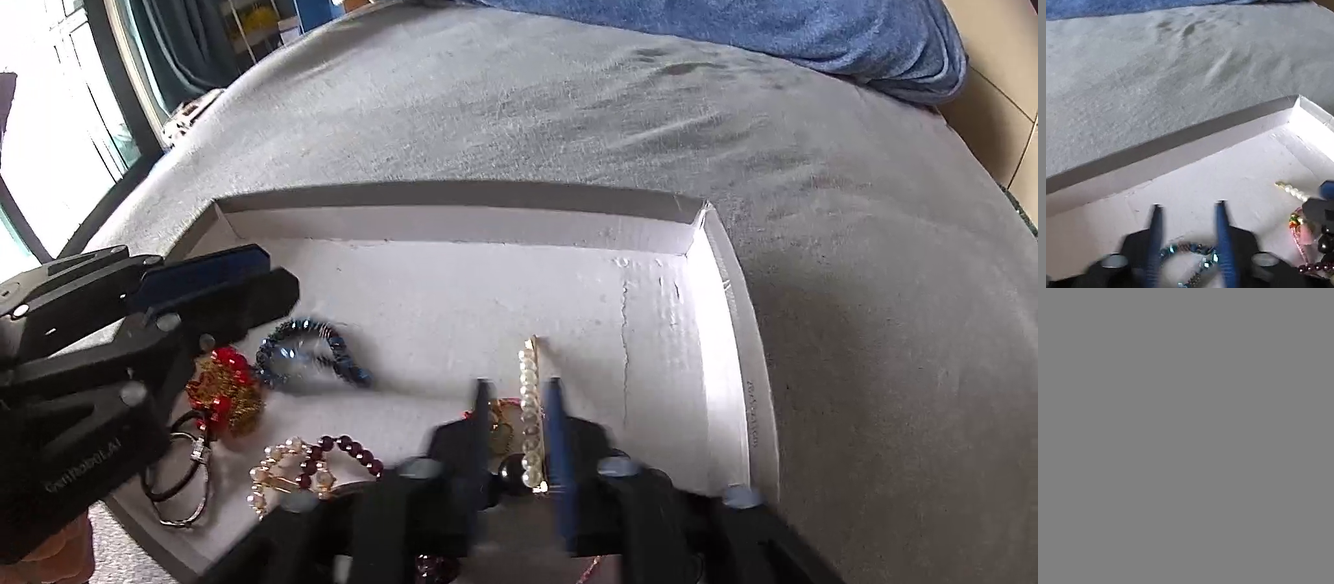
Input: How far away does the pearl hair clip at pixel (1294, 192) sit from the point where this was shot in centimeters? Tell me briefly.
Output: It's about 19.3 centimeters away.
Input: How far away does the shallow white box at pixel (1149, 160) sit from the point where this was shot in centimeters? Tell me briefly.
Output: It's about 19.0 centimeters away.
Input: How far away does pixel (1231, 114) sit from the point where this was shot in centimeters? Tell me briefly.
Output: It's about 21.1 centimeters away.
